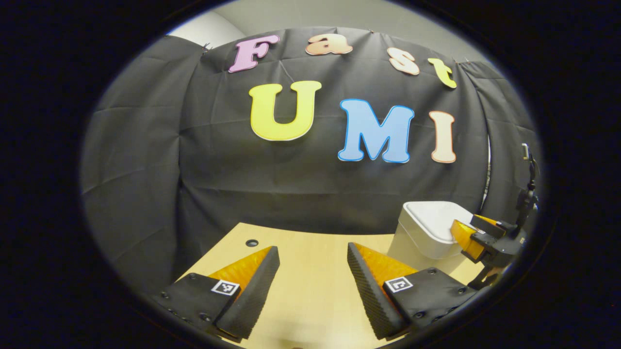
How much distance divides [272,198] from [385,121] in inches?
28.94

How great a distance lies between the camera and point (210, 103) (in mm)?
688

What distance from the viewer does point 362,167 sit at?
0.73 meters

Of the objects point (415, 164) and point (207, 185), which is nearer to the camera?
point (415, 164)

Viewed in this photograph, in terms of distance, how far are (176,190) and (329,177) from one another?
3.063 ft

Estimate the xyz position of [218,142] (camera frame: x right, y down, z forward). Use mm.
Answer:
(-507, -221, 731)

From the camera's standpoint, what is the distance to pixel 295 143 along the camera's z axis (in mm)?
726

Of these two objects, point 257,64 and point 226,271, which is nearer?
point 226,271

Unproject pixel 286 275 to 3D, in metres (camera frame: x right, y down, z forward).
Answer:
(-0.083, 0.393, 0.443)

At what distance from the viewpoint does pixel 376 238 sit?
662 mm

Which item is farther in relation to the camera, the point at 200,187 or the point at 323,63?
the point at 200,187

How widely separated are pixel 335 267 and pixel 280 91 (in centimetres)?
93.2

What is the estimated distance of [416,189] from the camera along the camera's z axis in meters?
0.72

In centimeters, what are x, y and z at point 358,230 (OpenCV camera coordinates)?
(27.4, 33.8, 80.6)

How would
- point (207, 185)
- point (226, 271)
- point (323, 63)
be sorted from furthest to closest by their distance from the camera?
point (207, 185), point (323, 63), point (226, 271)

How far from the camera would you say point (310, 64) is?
0.62 metres

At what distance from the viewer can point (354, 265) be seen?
0.11 metres

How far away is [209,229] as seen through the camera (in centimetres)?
87.3

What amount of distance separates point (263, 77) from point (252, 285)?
0.93 meters

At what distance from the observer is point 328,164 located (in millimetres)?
739

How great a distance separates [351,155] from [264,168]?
1.436 ft

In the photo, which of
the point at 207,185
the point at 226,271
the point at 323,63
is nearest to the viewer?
the point at 226,271

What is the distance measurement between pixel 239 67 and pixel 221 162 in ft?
2.20
